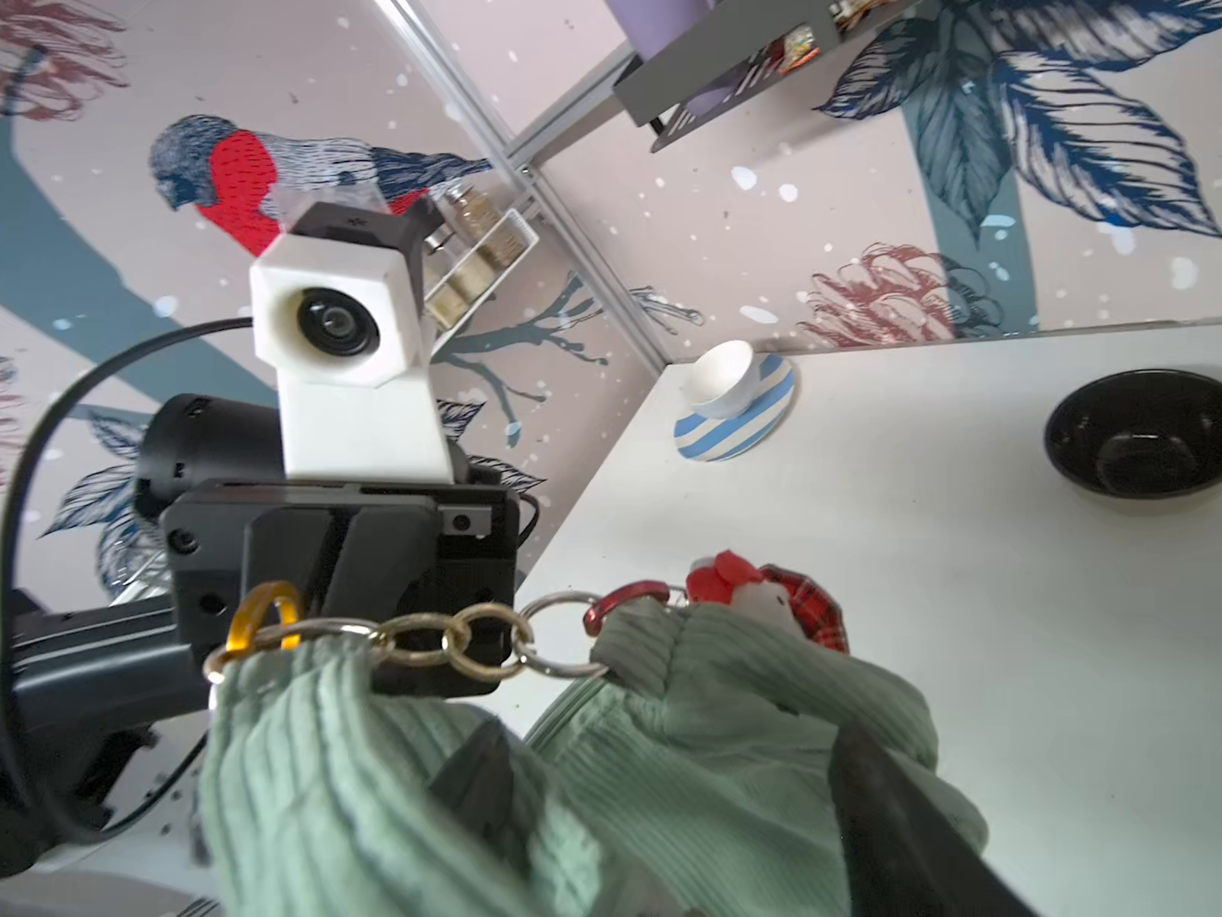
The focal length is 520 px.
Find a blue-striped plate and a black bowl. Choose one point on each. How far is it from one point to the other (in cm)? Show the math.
Blue-striped plate: pixel (708, 441), depth ~ 74.8 cm
Black bowl: pixel (1151, 434), depth ~ 39.2 cm
Offset across the image ~ 30.9 cm
Depth offset = 74.8 - 39.2 = 35.6 cm
Total distance = sqrt(offset across the image**2 + depth offset**2) = sqrt(30.9**2 + 35.6**2) = 47.1 cm
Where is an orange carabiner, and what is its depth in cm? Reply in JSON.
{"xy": [270, 594], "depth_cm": 12.5}
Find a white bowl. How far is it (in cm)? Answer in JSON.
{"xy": [734, 377], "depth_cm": 75.0}
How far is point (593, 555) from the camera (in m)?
0.754
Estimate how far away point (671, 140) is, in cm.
45.8
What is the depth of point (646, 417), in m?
0.912
